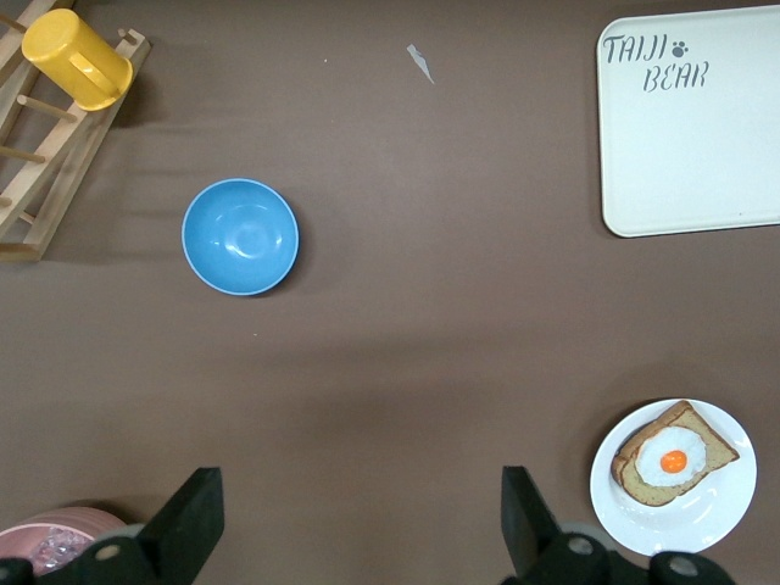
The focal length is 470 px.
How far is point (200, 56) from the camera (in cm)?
57.0
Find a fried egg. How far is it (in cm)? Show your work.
Location: (673, 456)
Endpoints: (638, 457), (705, 457)
Size in pixels = 705 - 638 = 67 px
Real size ≈ 8.7 cm
Distance from the camera = focal length × real size / size in pixels = 470 × 8.7 / 67 = 61.0 cm
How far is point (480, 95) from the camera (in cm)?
58.5
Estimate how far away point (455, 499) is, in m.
0.65
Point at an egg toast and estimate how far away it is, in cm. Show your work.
Location: (680, 414)
Endpoints: (625, 490), (711, 427)
Size in pixels = √((711 - 625)² + (490 - 427)²) = 107 px
Real size ≈ 13.5 cm
Distance from the camera = focal length × real size / size in pixels = 470 × 13.5 / 107 = 59.3 cm
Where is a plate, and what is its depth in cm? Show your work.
Location: (697, 518)
Endpoints: (589, 482), (756, 469)
Size in pixels = √((756 - 589)² + (482 - 469)²) = 168 px
Real size ≈ 22.8 cm
Distance from the camera = focal length × real size / size in pixels = 470 × 22.8 / 168 = 63.8 cm
